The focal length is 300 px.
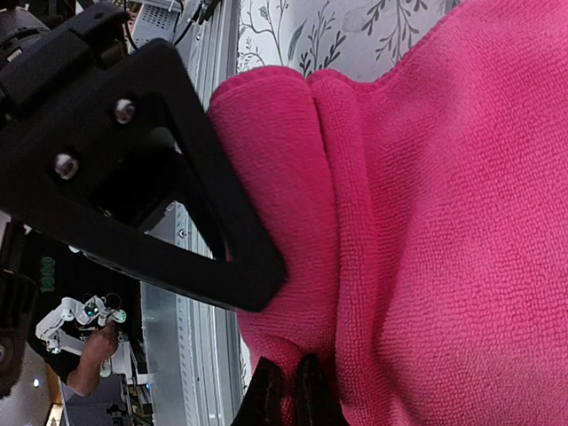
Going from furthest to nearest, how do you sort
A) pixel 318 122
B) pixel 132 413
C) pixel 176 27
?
1. pixel 132 413
2. pixel 176 27
3. pixel 318 122

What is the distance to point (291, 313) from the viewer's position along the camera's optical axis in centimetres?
8.0

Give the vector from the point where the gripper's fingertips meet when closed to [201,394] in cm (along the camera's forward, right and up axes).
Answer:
(17.0, -8.8, -13.6)

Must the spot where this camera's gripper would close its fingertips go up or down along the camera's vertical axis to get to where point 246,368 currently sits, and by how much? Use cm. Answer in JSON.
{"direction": "down", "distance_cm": 5.4}

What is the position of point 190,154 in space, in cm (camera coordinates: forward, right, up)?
(7.6, -2.5, 1.5)

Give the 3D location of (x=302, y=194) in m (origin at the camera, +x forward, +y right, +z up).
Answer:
(0.079, 0.004, 0.004)

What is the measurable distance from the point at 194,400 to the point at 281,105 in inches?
12.54

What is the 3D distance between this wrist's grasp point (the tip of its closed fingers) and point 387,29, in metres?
0.134

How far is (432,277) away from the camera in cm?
6.3

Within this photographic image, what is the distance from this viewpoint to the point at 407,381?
0.204 ft

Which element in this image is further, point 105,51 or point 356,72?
point 356,72

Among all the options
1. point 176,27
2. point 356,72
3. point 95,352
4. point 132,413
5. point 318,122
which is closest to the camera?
point 318,122

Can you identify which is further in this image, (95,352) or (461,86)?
(95,352)

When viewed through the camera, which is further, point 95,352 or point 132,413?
point 132,413

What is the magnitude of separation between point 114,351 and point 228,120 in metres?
1.038

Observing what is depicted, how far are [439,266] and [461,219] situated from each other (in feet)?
0.038

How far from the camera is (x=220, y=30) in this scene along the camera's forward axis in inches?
11.98

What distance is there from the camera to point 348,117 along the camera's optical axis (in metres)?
0.085

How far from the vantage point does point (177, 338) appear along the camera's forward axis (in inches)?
12.92

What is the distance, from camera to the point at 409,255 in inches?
2.75

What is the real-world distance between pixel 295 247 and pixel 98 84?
6.9 centimetres

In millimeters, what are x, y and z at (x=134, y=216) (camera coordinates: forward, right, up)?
(119, -65, -3)

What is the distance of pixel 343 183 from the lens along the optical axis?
81 mm

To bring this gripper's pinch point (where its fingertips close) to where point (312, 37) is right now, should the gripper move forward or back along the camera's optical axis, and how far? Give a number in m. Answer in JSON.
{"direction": "forward", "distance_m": 0.056}

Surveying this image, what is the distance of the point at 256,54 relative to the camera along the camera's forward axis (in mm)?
209

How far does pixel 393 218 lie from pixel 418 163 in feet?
0.053

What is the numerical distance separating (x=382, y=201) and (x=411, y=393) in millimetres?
52
